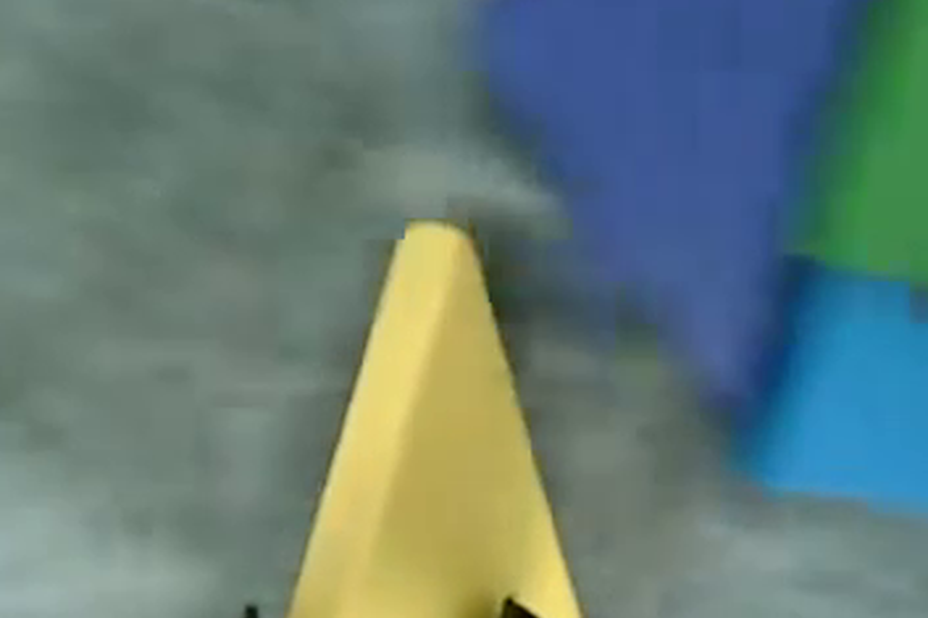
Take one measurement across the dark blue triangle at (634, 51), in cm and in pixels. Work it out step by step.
True size: about 3.3 cm
Endpoints: (488, 6), (819, 108)
Apparent size = sqrt((819 - 488)^2 + (108 - 6)^2) = 346 px
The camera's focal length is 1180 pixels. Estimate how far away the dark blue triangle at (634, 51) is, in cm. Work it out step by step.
Distance = focal length * true size / apparent size = 1180 * 3.3 / 346 = 11.3 cm
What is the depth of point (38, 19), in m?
0.102
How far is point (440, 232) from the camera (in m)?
0.113
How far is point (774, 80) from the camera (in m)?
0.111
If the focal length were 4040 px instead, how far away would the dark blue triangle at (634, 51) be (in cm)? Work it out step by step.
Distance = focal length * true size / apparent size = 4040 * 3.3 / 346 = 38.5 cm
